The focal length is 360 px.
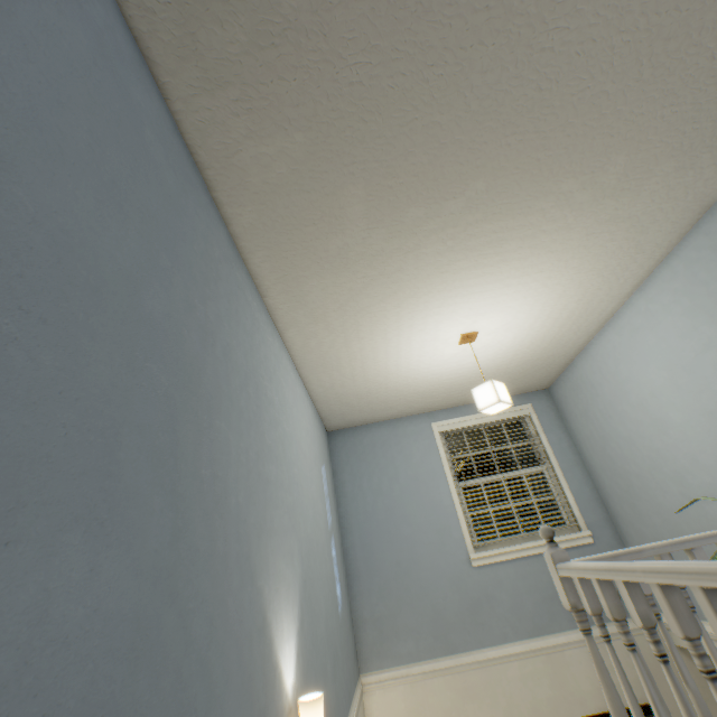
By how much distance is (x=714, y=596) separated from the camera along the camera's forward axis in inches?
29.5

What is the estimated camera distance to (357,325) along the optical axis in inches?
107

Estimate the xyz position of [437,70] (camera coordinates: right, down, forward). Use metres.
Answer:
(0.30, -1.11, 1.38)

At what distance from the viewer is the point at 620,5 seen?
4.27 ft

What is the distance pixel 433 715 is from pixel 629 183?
4.46m

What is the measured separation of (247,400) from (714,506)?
344 centimetres

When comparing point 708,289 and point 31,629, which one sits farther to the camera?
point 708,289

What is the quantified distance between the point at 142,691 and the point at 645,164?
2.84m

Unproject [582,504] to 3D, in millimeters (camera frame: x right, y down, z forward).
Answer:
(2480, 1622, 3979)

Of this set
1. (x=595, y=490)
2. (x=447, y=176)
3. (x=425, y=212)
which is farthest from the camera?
(x=595, y=490)

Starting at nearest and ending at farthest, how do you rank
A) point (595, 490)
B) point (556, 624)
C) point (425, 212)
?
point (425, 212)
point (556, 624)
point (595, 490)

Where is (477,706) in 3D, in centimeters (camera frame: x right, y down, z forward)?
(108, 314, 324)

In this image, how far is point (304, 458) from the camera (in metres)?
2.69

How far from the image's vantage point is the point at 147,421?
2.73 feet

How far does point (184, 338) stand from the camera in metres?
1.10

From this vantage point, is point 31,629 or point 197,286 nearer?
point 31,629

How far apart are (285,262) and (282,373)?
796 mm

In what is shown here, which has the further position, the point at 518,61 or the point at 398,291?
the point at 398,291

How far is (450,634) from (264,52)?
4.56 metres

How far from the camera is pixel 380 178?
1.72 m

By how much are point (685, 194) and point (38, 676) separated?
3248 mm

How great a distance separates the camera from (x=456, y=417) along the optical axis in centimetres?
459

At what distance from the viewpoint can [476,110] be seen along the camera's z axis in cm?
153
